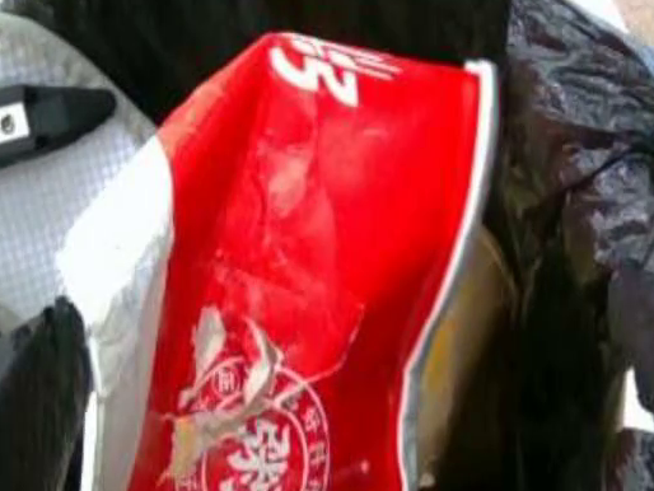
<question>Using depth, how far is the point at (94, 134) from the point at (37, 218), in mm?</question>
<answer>The segment joining the point at (94, 134) and the point at (37, 218) has a length of 35 millimetres.</answer>
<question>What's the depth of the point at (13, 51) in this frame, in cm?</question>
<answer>In this image, the depth of the point at (13, 51) is roughly 24.4 centimetres.</answer>
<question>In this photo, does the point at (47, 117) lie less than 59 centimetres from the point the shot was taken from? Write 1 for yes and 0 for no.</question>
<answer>1</answer>
